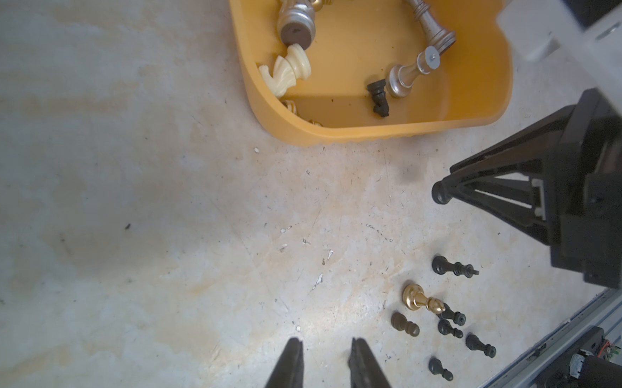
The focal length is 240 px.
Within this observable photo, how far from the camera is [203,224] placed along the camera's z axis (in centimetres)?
17.4

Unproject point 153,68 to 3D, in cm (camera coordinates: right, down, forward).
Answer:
(-10.7, -7.9, 17.0)

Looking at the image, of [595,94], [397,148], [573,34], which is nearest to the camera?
[573,34]

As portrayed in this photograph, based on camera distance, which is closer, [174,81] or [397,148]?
[174,81]

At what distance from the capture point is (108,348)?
148mm

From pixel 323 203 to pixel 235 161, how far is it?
7.9 cm

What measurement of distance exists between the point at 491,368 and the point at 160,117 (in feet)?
1.431

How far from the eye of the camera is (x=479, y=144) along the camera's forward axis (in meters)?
0.294

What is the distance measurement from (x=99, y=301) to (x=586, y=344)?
62.9 centimetres

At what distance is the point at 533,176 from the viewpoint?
0.409 ft

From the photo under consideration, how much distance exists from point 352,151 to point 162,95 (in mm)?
154

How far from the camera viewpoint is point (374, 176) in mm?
232

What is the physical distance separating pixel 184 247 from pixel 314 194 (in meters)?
0.106

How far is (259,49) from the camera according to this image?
0.196 metres

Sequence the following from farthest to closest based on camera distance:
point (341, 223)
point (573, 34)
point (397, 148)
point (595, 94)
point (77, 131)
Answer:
1. point (397, 148)
2. point (341, 223)
3. point (77, 131)
4. point (595, 94)
5. point (573, 34)

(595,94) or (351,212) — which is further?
(351,212)

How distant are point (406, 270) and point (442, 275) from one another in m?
0.050

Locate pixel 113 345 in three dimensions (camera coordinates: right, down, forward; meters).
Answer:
(-0.125, 0.090, 0.149)

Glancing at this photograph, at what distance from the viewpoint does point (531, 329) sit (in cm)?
32.0

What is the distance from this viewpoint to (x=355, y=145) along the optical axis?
226 millimetres

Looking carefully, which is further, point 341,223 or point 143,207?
point 341,223

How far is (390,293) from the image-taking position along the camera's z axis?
23.1 centimetres

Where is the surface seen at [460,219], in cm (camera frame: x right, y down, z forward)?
(17.8, 2.9, 27.5)
